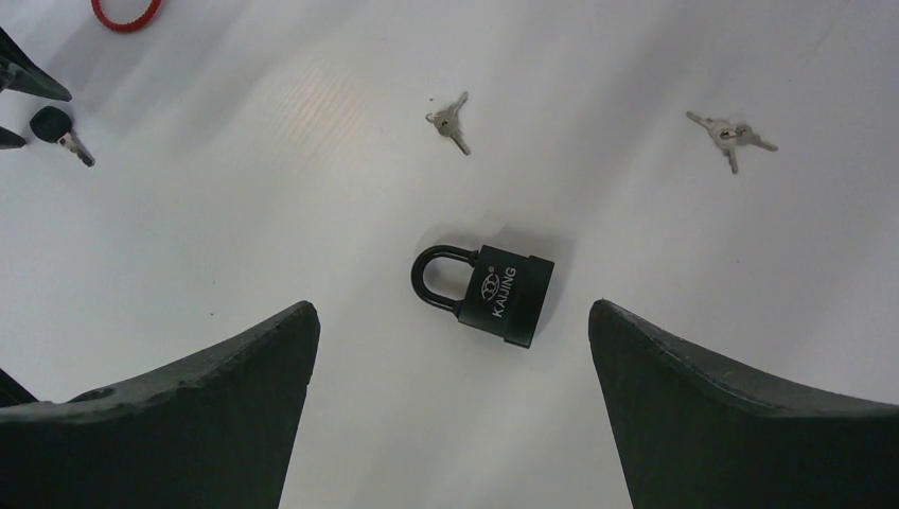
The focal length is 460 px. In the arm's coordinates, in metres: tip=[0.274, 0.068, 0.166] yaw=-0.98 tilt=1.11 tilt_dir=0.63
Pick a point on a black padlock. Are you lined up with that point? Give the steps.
Black padlock: pixel (500, 304)
Spot straight below the gripper: (471, 335)
Gap right in the image ≈ 0.020 m
Gap up in the image ≈ 0.018 m
Image right, in the arm's axes = (cos(yaw), sin(yaw)) = (cos(-0.98), sin(-0.98)) = (0.557, -0.830)
Image up, in the arm's axes = (-sin(yaw), cos(yaw)) = (0.830, 0.557)
Move = gap right * image right + gap up * image up = 0.020 * (0.557, -0.830) + 0.018 * (0.830, 0.557) = (0.026, -0.007) m
Target = tip + move = (0.274, 0.068) + (0.026, -0.007) = (0.300, 0.061) m
Distance to move = sqrt(0.026^2 + (-0.007)^2) = 0.027 m
Lined up (within 0.02 m)? 0.027 >= 0.02, so no
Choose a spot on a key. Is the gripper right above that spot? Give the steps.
Key: pixel (51, 122)
Spot straight below the gripper: (471, 335)
Gap right in the image ≈ -0.327 m
Gap up in the image ≈ 0.166 m
Image right, in the arm's axes = (cos(yaw), sin(yaw)) = (cos(-0.98), sin(-0.98)) = (0.557, -0.830)
Image up, in the arm's axes = (-sin(yaw), cos(yaw)) = (0.830, 0.557)
Move = gap right * image right + gap up * image up = -0.327 * (0.557, -0.830) + 0.166 * (0.830, 0.557) = (-0.044, 0.364) m
Target = tip + move = (0.274, 0.068) + (-0.044, 0.364) = (0.230, 0.432) m
Distance to move = sqrt((-0.044)^2 + 0.364^2) = 0.367 m
Lined up (within 0.02 m)? 0.367 >= 0.02, so no
